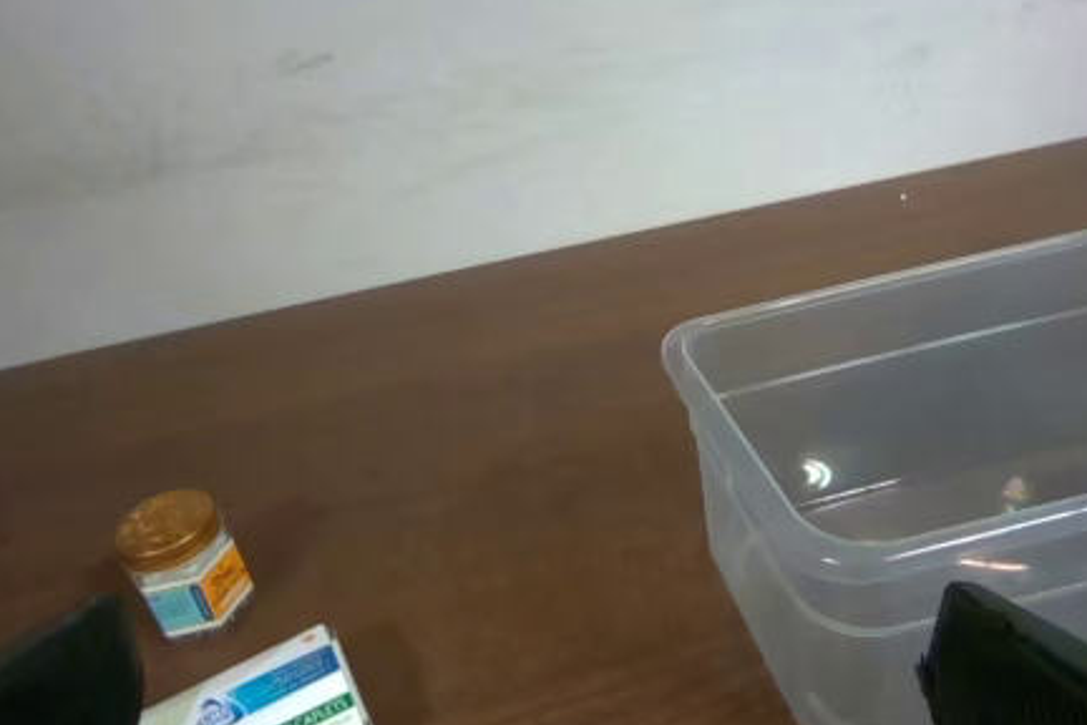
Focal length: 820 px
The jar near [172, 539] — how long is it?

around 58 mm

